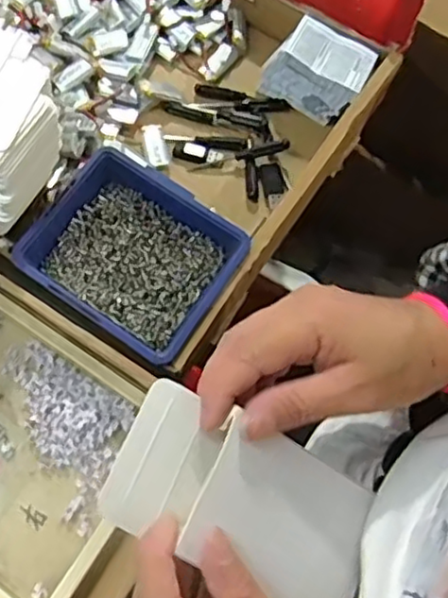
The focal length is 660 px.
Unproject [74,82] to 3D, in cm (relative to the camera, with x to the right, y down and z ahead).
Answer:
(-13.2, -19.0, 55.2)

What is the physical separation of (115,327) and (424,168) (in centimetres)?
73.1

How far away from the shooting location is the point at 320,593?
33.4 centimetres

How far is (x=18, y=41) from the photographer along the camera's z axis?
434mm

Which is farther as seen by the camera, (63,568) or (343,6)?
(343,6)

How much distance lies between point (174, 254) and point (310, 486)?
0.758 feet

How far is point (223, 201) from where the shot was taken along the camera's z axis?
57.0 cm

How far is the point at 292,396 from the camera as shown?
312mm

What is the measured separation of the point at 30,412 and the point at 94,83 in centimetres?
29.3

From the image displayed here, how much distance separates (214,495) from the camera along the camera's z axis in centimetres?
30.9

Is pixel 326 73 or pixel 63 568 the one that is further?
pixel 326 73

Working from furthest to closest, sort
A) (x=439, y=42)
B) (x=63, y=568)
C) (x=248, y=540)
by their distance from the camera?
1. (x=439, y=42)
2. (x=63, y=568)
3. (x=248, y=540)

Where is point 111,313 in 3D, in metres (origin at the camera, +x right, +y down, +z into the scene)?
(-0.085, 0.010, 0.481)

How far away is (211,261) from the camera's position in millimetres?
510

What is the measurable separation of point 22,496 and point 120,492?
0.638 feet

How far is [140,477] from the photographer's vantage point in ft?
1.008

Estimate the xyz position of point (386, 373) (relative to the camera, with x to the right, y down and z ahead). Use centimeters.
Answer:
(7.1, 3.3, 31.7)

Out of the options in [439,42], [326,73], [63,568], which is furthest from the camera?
[439,42]

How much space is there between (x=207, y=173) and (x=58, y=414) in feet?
0.797

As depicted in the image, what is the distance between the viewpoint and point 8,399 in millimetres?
485

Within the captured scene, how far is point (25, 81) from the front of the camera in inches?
16.94

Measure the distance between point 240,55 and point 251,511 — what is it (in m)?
0.441
